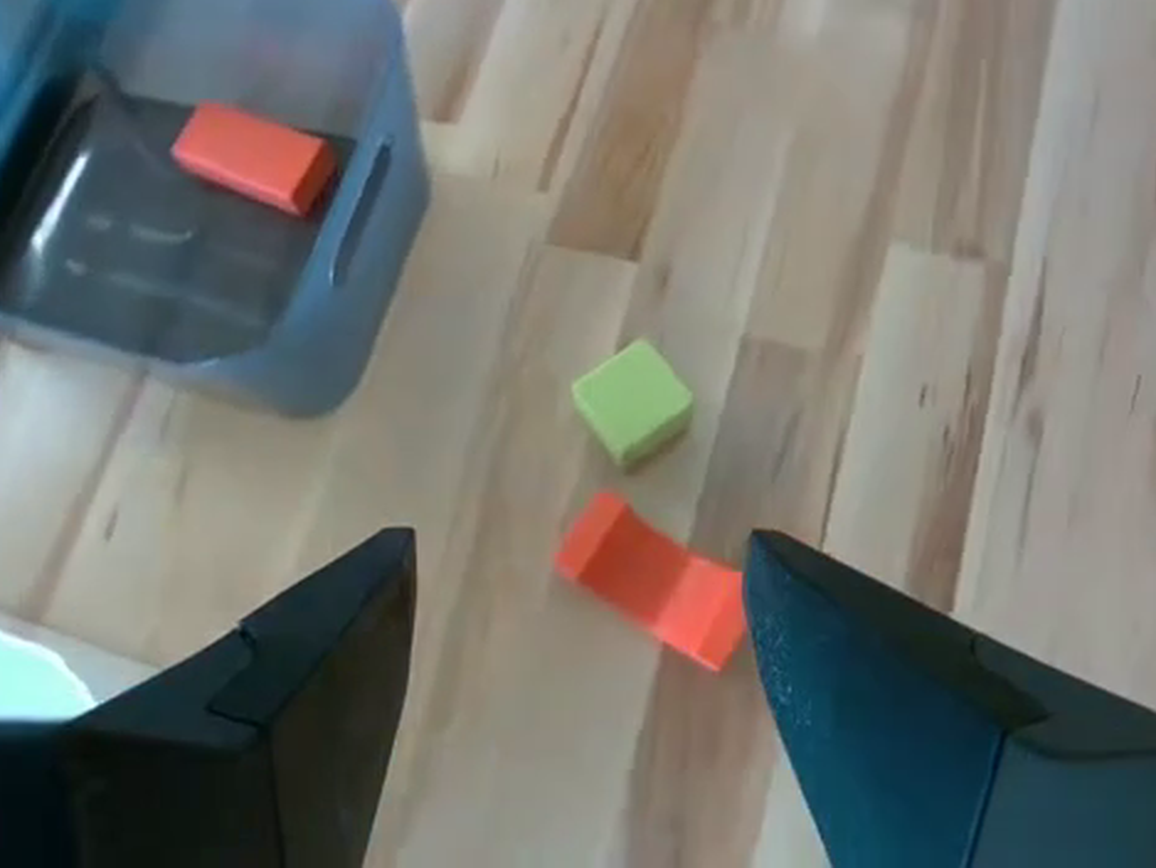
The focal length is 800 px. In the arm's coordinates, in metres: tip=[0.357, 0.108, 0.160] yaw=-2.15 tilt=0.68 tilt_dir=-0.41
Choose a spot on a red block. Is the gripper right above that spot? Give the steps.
Red block: at (651, 580)
Going straight down, the gripper lands at: (620, 645)
Gap right in the picture ≈ 0.012 m
Gap up in the picture ≈ 0.020 m
Picture right, in the arm's axes = (cos(yaw), sin(yaw)) = (cos(-2.15), sin(-2.15)) = (-0.547, -0.837)
Picture up, in the arm's axes = (-sin(yaw), cos(yaw)) = (0.837, -0.547)
Move = gap right × picture right + gap up × picture up = 0.012 × (-0.547, -0.837) + 0.020 × (0.837, -0.547) = (0.010, -0.021) m
Goal = tip + move = (0.357, 0.108) + (0.010, -0.021) = (0.367, 0.087) m
Distance to move = √(0.010² + (-0.021)²) = 0.023 m
Lined up (within 0.02 m)? 0.023 ≥ 0.02, so no
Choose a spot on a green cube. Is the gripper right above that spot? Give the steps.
Green cube: at (632, 403)
Going straight down, the gripper lands at: (620, 645)
Gap right in the picture ≈ 0.007 m
Gap up in the picture ≈ 0.076 m
Picture right, in the arm's axes = (cos(yaw), sin(yaw)) = (cos(-2.15), sin(-2.15)) = (-0.547, -0.837)
Picture up, in the arm's axes = (-sin(yaw), cos(yaw)) = (0.837, -0.547)
Move = gap right × picture right + gap up × picture up = 0.007 × (-0.547, -0.837) + 0.076 × (0.837, -0.547) = (0.060, -0.047) m
Goal = tip + move = (0.357, 0.108) + (0.060, -0.047) = (0.417, 0.061) m
Distance to move = √(0.060² + (-0.047)²) = 0.076 m
Lined up (within 0.02 m)? 0.076 ≥ 0.02, so no
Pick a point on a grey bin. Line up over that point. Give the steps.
Grey bin: at (343, 326)
Going straight down, the gripper lands at: (620, 645)
Gap right in the picture ≈ -0.089 m
Gap up in the picture ≈ 0.103 m
Picture right, in the arm's axes = (cos(yaw), sin(yaw)) = (cos(-2.15), sin(-2.15)) = (-0.547, -0.837)
Picture up, in the arm's axes = (-sin(yaw), cos(yaw)) = (0.837, -0.547)
Move = gap right × picture right + gap up × picture up = -0.089 × (-0.547, -0.837) + 0.103 × (0.837, -0.547) = (0.135, 0.018) m
Goal = tip + move = (0.357, 0.108) + (0.135, 0.018) = (0.492, 0.126) m
Distance to move = √(0.135² + 0.018²) = 0.136 m
Lined up to begin with (within 0.02 m)? 0.136 ≥ 0.02, so no
